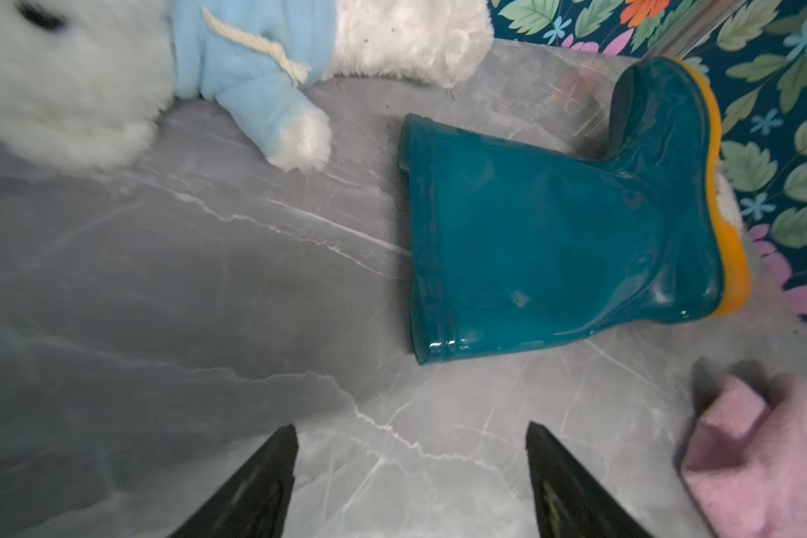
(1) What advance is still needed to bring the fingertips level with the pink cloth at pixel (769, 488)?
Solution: Approx. 0.061 metres.
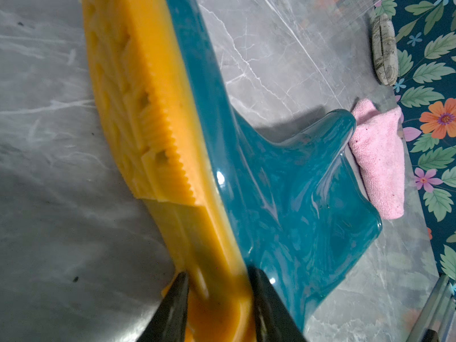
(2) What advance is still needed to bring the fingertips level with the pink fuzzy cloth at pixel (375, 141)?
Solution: Approx. 0.234 metres.
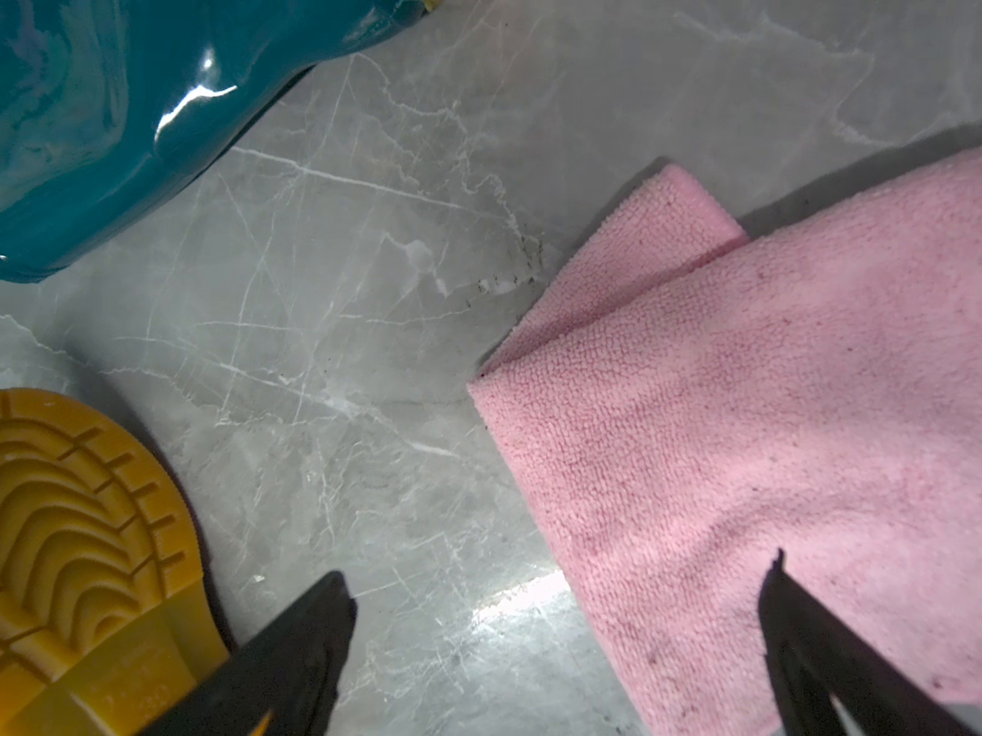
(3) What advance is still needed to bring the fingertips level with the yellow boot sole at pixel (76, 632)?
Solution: Approx. 0.039 metres.
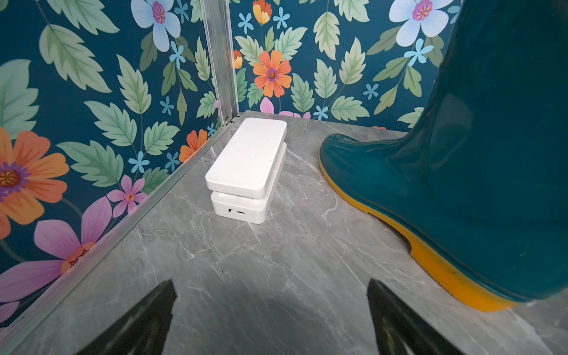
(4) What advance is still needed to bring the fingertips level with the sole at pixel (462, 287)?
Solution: Approx. 0.047 metres.
